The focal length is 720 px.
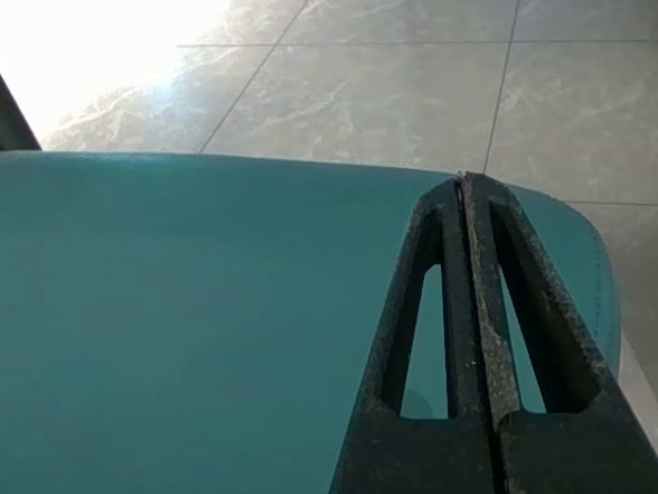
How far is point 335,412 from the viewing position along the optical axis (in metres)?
0.238

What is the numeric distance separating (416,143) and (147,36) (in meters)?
1.010

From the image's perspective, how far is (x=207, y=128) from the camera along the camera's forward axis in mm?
1631

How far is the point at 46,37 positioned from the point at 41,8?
0.245 m

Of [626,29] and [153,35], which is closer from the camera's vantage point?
[626,29]

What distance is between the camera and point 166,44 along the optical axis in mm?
2010

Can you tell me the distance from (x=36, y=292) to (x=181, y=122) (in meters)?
1.413

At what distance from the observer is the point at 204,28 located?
6.705ft

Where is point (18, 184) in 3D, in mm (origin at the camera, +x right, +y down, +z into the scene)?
(-154, -32, 374)

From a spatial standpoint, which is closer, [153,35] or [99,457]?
[99,457]

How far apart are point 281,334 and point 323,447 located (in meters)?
0.051

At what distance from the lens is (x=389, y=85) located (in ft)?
5.334

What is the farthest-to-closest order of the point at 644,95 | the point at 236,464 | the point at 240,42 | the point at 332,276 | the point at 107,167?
the point at 240,42 > the point at 644,95 > the point at 107,167 > the point at 332,276 > the point at 236,464

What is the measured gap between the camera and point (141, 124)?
1694 mm

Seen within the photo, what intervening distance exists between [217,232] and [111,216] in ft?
0.184

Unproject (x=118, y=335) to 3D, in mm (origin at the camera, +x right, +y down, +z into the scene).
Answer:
(-78, 33, 279)

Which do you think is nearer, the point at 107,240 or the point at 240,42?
the point at 107,240

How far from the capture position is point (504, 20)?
1767 millimetres

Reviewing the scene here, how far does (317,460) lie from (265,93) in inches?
60.67

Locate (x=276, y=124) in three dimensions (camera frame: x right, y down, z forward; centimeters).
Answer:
(-11.1, -26.7, 158.6)

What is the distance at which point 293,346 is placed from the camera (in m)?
0.261

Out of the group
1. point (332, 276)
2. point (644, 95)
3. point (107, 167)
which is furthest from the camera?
point (644, 95)

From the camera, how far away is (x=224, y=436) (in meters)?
0.237
